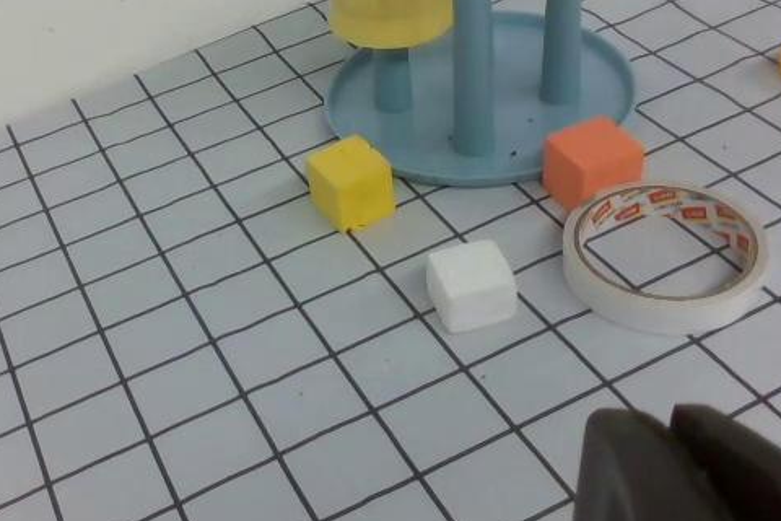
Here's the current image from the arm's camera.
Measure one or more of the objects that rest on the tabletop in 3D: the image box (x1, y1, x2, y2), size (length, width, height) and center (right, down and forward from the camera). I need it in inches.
1. white cube: [426, 241, 517, 334]; [1.5, 1.2, 1.2]; [1.4, 0.6, 19.2] in
2. white tape roll: [563, 182, 768, 335]; [3.8, 3.6, 0.7]; [5.2, -0.2, 20.0] in

